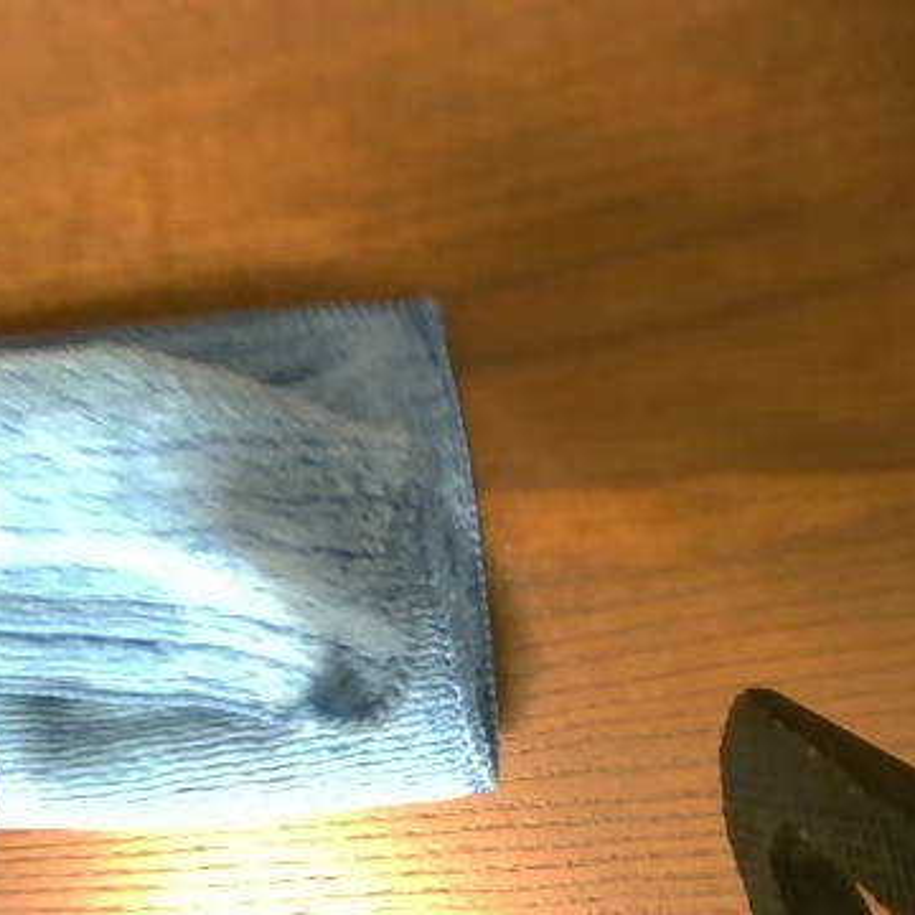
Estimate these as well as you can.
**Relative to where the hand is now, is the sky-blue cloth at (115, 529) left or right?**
Left.

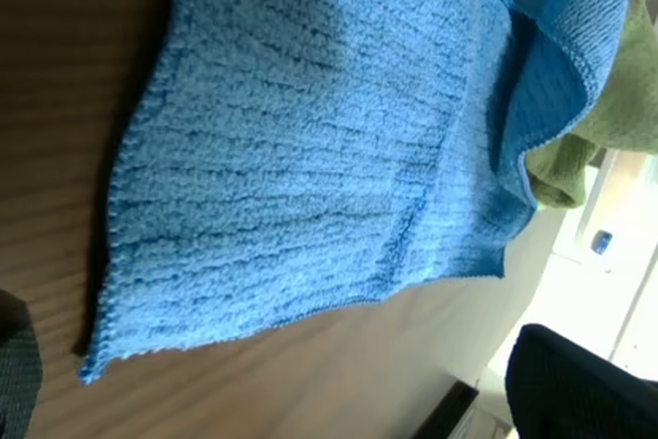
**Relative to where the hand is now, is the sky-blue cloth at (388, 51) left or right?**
Right.

